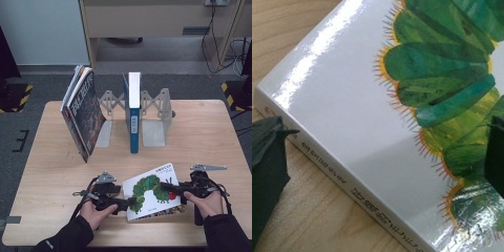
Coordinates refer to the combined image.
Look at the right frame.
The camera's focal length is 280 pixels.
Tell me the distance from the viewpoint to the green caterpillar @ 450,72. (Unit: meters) 0.120 m
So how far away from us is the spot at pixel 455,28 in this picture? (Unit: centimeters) 12.9 cm
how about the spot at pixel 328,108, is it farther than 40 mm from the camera Yes
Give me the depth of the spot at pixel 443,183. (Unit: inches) 4.1 in
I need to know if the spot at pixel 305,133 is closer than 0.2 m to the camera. Yes
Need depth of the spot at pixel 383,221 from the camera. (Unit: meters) 0.117 m
